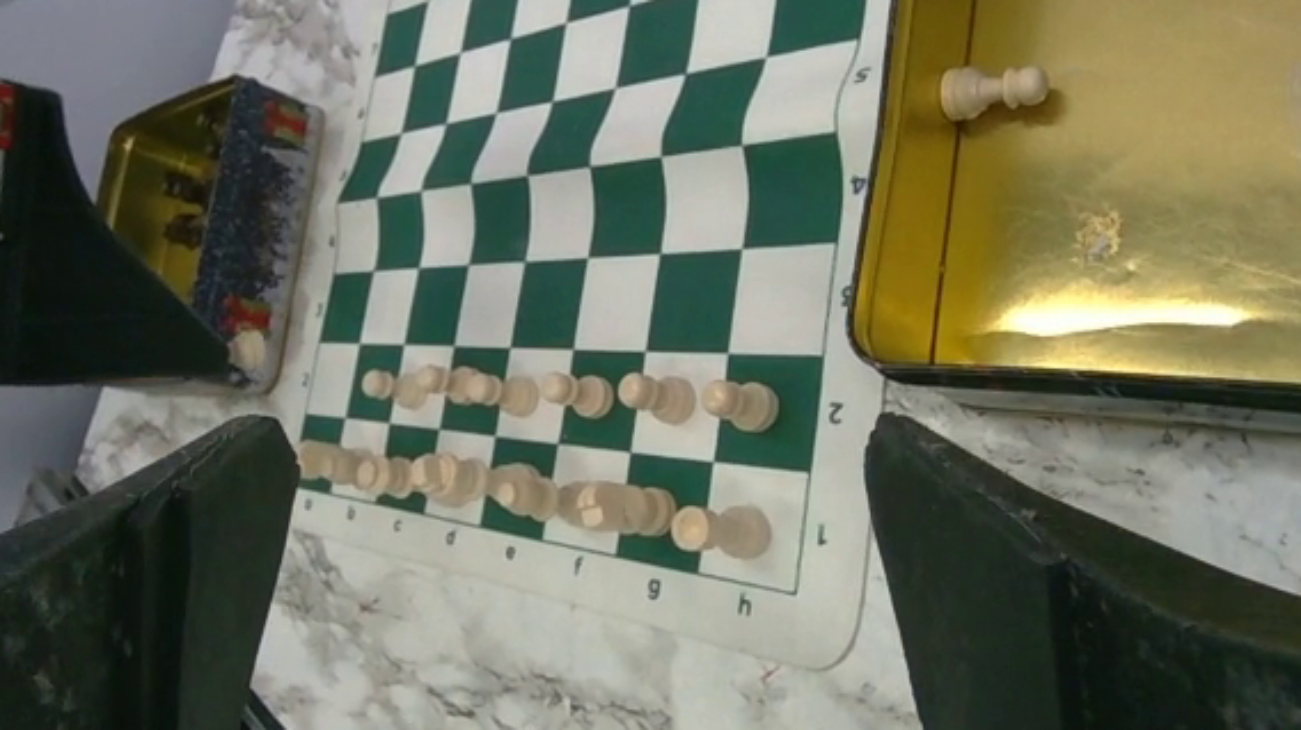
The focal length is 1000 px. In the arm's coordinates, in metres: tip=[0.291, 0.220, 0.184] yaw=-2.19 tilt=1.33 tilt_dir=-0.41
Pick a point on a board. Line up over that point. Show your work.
Board: at (587, 211)
Spot straight below the gripper: (998, 550)
Offset right in the picture ≈ -0.142 m
Offset up in the picture ≈ 0.148 m
Picture right, in the arm's axes = (cos(yaw), sin(yaw)) = (cos(-2.19), sin(-2.19)) = (-0.580, -0.814)
Picture up, in the arm's axes = (-sin(yaw), cos(yaw)) = (0.814, -0.580)
Move = offset right · picture right + offset up · picture up = -0.142 · (-0.580, -0.814) + 0.148 · (0.814, -0.580) = (0.203, 0.030) m
Target = tip + move = (0.291, 0.220) + (0.203, 0.030) = (0.494, 0.250) m
Length of the move = √(0.203² + 0.030²) = 0.205 m
Lined up to begin with (within 0.02 m)? 0.205 ≥ 0.02, so no
